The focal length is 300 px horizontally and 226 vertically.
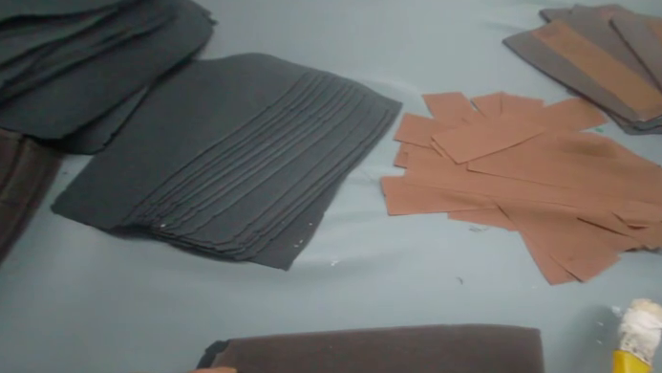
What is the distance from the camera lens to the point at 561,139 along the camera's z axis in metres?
0.27

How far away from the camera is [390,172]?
0.884 feet

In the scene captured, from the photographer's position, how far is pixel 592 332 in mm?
164

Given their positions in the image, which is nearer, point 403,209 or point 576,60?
point 403,209

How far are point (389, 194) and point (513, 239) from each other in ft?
0.38

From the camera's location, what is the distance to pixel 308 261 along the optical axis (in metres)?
0.22

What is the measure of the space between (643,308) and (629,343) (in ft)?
0.12

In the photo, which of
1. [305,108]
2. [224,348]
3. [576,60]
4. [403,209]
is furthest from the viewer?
[576,60]

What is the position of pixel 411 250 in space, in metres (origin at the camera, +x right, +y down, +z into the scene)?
(0.061, 0.064, 0.221)

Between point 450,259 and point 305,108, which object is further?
point 305,108

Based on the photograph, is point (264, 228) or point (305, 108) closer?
point (264, 228)

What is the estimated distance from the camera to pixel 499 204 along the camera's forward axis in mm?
237

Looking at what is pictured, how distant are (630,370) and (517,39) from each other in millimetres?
471

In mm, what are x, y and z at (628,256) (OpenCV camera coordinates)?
(248, 73, 196)

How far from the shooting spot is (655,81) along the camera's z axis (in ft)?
1.04

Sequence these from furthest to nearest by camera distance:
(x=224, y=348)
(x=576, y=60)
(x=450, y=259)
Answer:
1. (x=576, y=60)
2. (x=450, y=259)
3. (x=224, y=348)

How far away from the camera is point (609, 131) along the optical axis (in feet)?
0.97

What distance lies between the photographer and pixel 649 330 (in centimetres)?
13.3

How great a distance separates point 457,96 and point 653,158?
23.6cm

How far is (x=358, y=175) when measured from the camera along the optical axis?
0.27 meters

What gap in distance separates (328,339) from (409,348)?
55 millimetres

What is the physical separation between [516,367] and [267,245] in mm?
205

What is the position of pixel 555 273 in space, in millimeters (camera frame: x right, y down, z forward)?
(177, 88, 197)
